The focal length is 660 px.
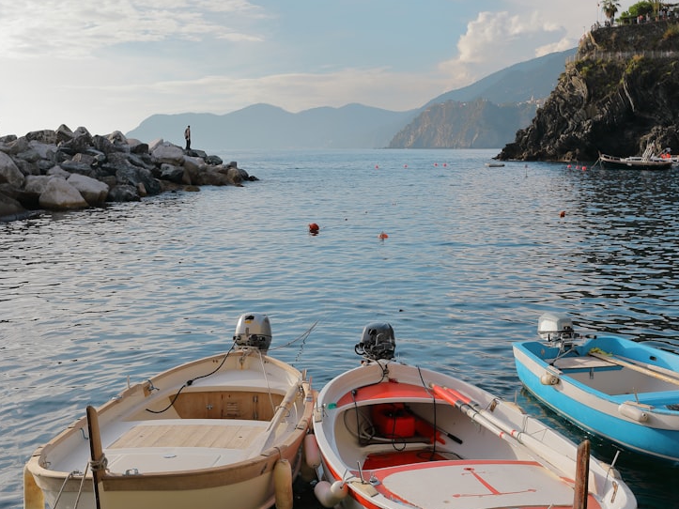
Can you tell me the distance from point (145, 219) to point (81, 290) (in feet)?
60.5

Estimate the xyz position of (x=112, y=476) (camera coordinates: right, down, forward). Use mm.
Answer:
(-2259, 2211, 6792)

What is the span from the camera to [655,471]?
31.0 feet

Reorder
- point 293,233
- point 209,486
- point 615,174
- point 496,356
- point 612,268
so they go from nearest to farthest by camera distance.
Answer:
point 209,486 → point 496,356 → point 612,268 → point 293,233 → point 615,174

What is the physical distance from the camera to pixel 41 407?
12623 mm

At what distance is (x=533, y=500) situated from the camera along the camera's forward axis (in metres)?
7.05

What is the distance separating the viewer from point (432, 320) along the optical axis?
1755 cm

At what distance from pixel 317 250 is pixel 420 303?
1108 cm

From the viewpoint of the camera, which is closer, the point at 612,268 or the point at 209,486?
the point at 209,486

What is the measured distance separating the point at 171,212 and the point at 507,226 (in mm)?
21516

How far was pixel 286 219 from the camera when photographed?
41.5m

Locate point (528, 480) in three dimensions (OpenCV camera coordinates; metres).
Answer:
(2.17, 2.59, 7.57)

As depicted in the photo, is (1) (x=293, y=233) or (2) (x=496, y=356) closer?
(2) (x=496, y=356)

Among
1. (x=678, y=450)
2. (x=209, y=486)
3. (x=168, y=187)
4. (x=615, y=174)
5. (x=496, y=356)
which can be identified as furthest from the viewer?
(x=615, y=174)

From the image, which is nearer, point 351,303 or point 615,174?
point 351,303

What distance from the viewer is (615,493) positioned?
6.82 metres

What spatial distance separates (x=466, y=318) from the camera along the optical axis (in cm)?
1749

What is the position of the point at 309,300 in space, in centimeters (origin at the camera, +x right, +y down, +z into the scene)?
(-89, 140, 2005)

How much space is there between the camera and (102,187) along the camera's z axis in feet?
154

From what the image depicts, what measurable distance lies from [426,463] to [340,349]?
7473 mm

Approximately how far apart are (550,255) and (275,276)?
11195 millimetres

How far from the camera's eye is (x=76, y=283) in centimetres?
2281

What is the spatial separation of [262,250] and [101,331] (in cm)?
1304
